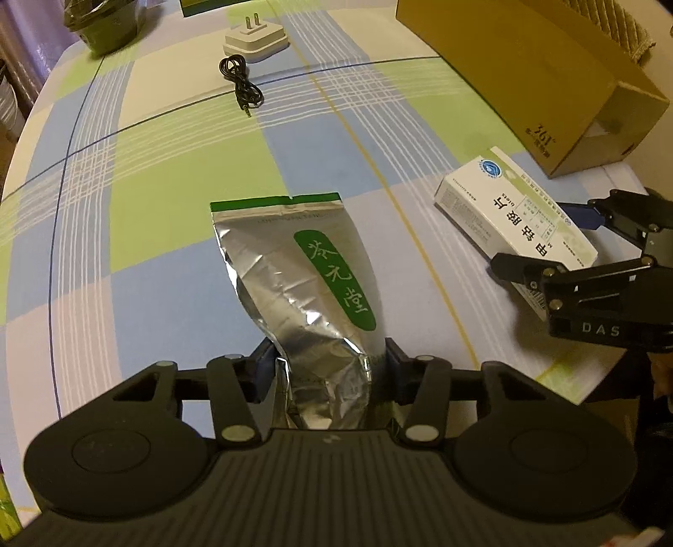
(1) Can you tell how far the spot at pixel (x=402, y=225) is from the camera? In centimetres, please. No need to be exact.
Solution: 21
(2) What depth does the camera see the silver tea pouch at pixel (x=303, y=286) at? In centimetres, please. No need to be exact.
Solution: 13
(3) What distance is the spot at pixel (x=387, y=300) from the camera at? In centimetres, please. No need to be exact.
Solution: 19
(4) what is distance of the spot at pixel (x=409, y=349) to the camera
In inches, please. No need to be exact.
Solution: 7
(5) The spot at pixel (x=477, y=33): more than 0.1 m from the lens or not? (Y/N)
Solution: Y
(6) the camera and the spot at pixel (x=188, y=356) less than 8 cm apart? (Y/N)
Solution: N
